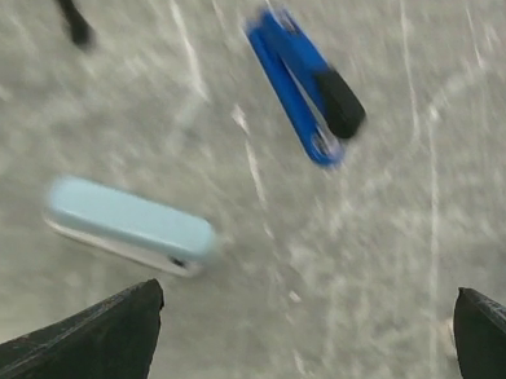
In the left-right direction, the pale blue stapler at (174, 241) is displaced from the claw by 9.3 cm left.
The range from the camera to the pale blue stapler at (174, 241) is 32.4 cm.
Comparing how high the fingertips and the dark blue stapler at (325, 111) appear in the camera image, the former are lower.
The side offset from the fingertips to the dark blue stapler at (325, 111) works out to 0.2 cm right.
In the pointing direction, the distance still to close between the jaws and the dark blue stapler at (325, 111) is 27.1 cm.
